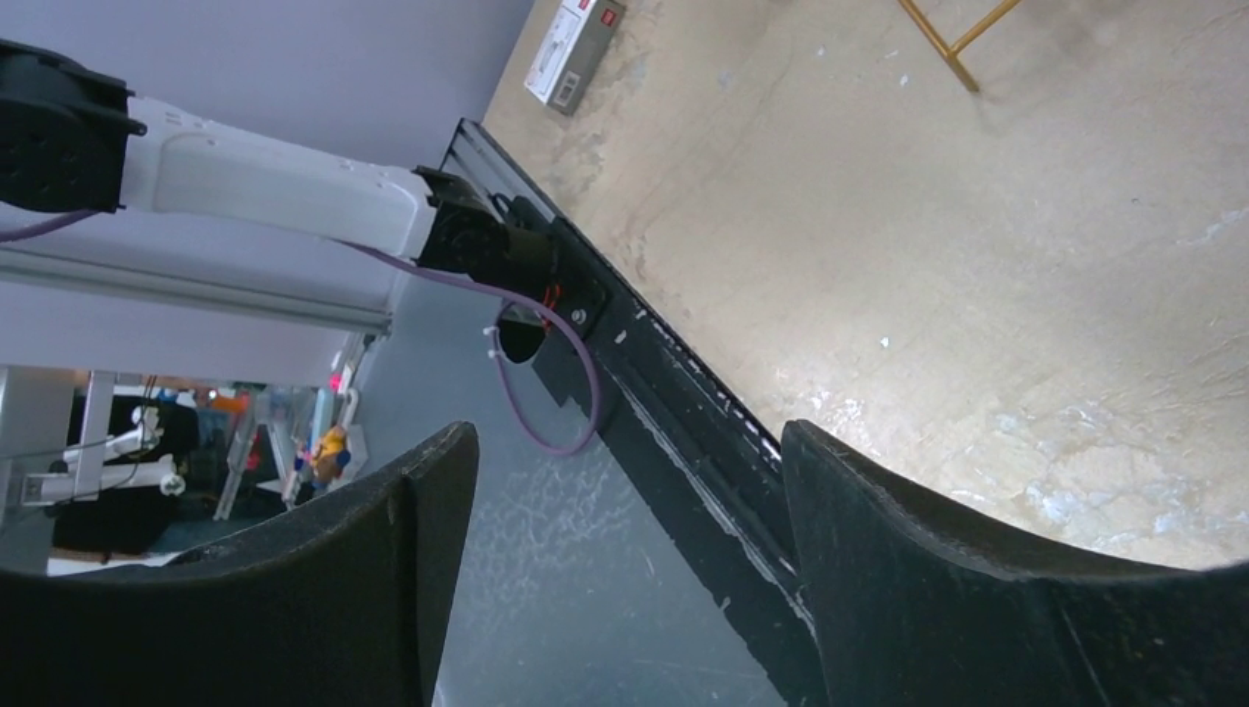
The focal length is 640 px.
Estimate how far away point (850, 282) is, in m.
0.409
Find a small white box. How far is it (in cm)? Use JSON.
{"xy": [570, 43], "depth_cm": 59.8}
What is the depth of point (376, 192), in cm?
46.4
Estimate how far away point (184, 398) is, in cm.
144.1
